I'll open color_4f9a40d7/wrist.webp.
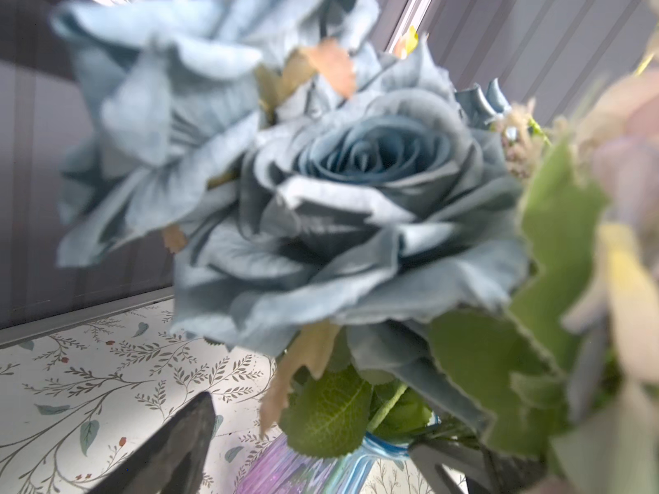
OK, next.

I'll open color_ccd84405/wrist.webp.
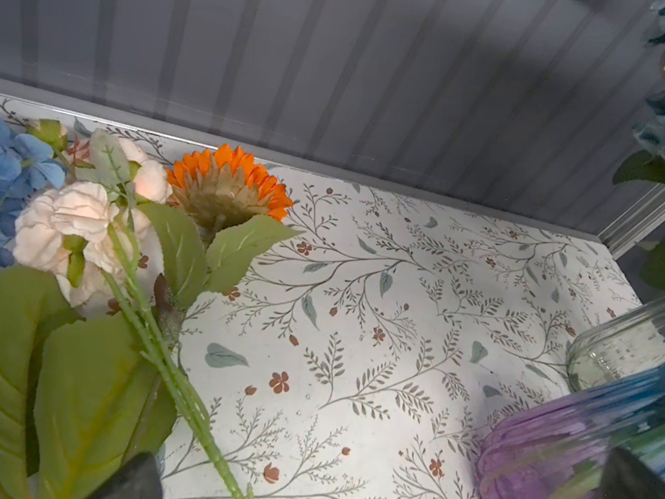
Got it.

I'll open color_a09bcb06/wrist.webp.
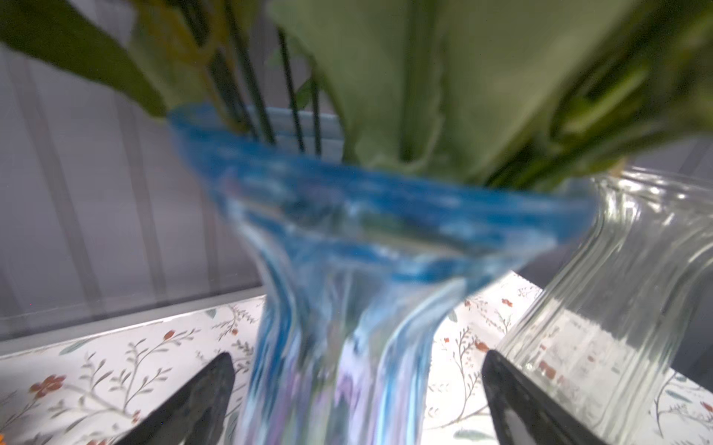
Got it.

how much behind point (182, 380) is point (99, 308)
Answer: Roughly 5.7 centimeters farther from the camera.
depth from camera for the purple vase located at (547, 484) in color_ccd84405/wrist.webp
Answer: Around 30.4 centimeters.
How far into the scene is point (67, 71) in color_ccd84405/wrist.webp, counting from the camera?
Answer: Maybe 44.5 centimeters.
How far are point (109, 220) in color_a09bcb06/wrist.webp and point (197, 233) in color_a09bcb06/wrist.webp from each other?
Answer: It comes to 7.6 centimeters.
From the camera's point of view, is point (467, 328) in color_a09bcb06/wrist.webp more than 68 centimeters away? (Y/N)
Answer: N
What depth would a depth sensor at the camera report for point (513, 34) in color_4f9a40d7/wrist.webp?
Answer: Maybe 49.5 centimeters.
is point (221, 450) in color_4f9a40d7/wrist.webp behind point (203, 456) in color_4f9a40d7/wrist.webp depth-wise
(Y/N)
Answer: Y
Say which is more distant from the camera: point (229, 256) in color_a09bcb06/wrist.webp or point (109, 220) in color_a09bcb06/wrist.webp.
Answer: It's point (229, 256) in color_a09bcb06/wrist.webp.
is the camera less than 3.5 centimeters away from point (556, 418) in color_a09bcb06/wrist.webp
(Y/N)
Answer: N
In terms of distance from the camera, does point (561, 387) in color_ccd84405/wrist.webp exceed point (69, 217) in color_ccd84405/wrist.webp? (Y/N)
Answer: Y
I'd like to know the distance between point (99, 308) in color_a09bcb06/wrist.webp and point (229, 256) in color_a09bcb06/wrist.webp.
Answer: Close to 13.6 centimeters.
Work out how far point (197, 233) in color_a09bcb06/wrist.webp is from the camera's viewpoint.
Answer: I'd say 29.4 centimeters.
